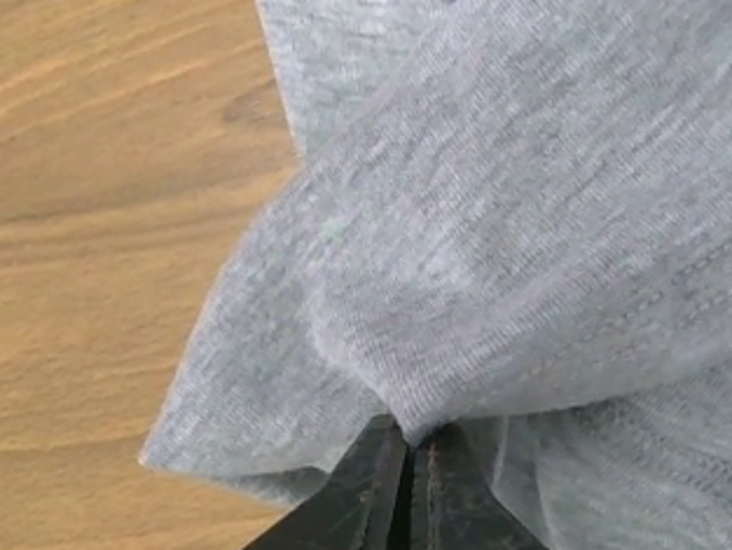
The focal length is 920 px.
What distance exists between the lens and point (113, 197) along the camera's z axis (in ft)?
0.736

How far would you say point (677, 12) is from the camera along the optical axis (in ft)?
0.436

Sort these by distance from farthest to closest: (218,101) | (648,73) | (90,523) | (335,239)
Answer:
(90,523) → (218,101) → (335,239) → (648,73)

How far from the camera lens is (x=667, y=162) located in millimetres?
135

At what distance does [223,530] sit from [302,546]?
0.478 feet

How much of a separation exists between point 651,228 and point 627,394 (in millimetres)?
35

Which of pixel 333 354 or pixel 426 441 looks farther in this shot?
pixel 333 354

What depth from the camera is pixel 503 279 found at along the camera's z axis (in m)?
0.144

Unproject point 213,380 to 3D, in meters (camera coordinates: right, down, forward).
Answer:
(-0.027, 0.019, 0.166)

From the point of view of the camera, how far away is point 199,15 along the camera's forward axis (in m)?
0.207

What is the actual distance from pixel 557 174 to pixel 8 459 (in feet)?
0.590

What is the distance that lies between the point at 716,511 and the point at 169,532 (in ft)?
0.464

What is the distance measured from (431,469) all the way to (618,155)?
57 millimetres

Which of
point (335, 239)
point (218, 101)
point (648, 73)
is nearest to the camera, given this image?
point (648, 73)

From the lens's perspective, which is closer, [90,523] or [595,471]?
[595,471]

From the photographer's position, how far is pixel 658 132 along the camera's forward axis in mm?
135

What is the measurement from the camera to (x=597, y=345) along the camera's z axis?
14.0 cm

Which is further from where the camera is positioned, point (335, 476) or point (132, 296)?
point (132, 296)

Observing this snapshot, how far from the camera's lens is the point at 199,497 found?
0.230 m

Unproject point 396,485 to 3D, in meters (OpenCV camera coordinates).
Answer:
(0.004, 0.026, 0.114)

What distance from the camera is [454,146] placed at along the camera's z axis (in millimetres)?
148

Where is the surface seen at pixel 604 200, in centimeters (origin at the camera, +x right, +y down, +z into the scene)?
(3.7, -1.1, 13.8)

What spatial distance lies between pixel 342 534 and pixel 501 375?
5.3cm
